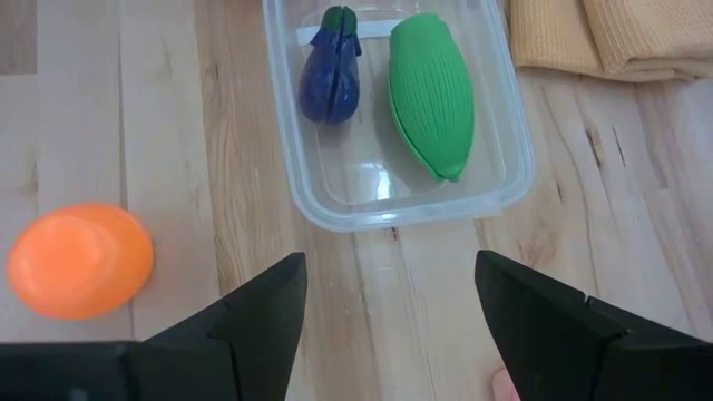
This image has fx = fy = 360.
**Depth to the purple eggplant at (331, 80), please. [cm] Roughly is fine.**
19 centimetres

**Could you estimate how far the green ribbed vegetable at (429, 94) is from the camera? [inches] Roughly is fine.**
7 inches

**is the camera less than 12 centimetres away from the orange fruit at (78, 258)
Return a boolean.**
false

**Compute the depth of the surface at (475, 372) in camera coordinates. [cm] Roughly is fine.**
21 centimetres

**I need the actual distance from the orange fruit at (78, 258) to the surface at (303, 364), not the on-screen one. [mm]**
117 millimetres

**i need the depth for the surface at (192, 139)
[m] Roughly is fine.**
0.21 metres

